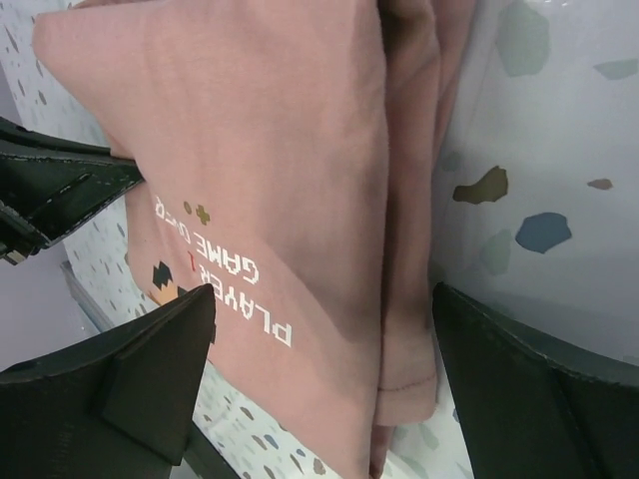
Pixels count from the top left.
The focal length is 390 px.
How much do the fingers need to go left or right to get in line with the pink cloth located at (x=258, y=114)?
Left by 2.3 centimeters.
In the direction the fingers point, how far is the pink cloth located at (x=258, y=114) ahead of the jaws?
4.4 centimeters.
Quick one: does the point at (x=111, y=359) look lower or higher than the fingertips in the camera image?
Lower.
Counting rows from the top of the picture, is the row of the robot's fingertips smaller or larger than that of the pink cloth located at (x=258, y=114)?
Larger.
